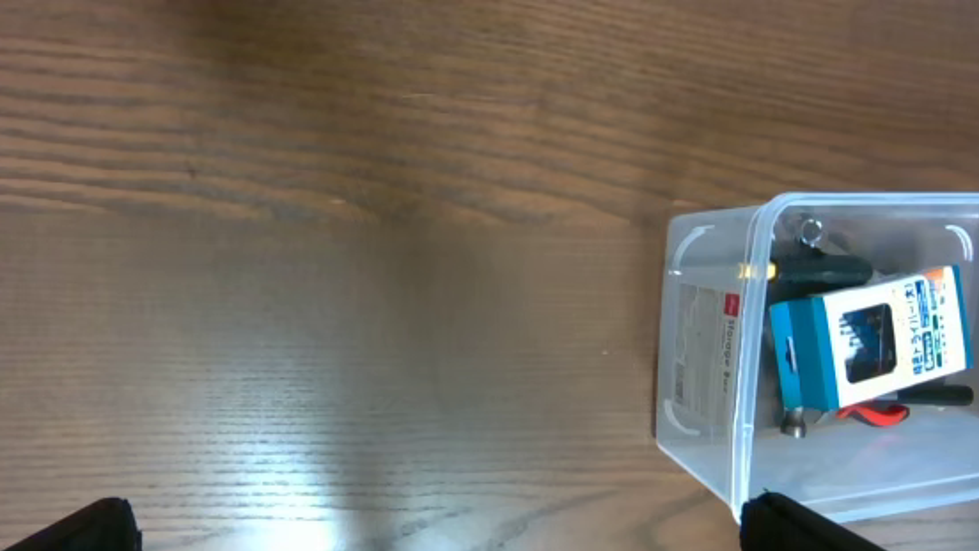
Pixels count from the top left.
### Left or right of the gripper: the container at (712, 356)?
Hmm, right.

### Tool tip moves 0.1 m along its heading. Still short of the container afterwards? Write 1 for yes and 0 for no.
1

